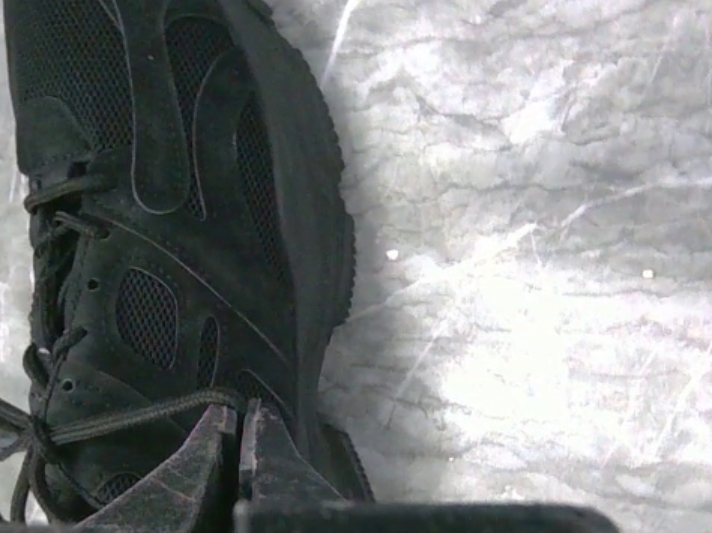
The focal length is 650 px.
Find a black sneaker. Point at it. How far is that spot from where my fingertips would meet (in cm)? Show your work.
Where the fingertips would meet: at (249, 415), depth ≈ 14.9 cm
Black sneaker: at (181, 156), depth ≈ 19.4 cm
Forward = object depth - fingertip depth = 19.4 - 14.9 = 4.5 cm
Right of the fingertips ≈ -2.2 cm
Down from the fingertips ≈ -7.1 cm
Distance = √(forward² + right² + down²) = √(4.5² + (-2.2)² + (-7.1)²) = 8.7 cm
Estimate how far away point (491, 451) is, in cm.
21.4
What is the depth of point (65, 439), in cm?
18.7
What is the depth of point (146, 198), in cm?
19.3
